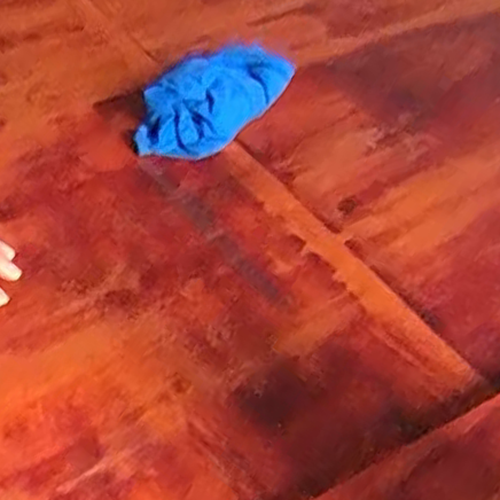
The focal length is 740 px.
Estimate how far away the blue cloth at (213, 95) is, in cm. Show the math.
Edges: (140, 156), (265, 48)
True size ≈ 15.8 cm
Apparent size = √((265 - 140)² + (156 - 48)²) = 165 px
Distance from the camera = focal length · true size / apparent size = 740 · 15.8 / 165 = 70.9 cm
